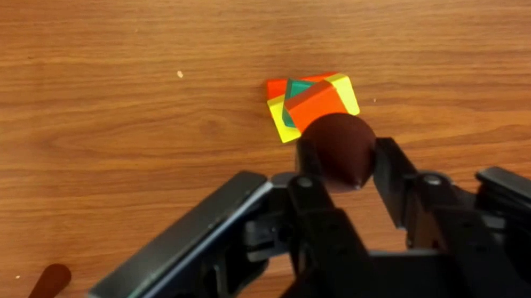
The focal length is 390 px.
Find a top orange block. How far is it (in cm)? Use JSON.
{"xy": [315, 105], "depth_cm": 21.8}
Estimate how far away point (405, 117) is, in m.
0.34
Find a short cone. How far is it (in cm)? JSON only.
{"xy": [343, 140], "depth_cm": 17.0}
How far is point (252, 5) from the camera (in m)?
0.31
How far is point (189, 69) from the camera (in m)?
0.32
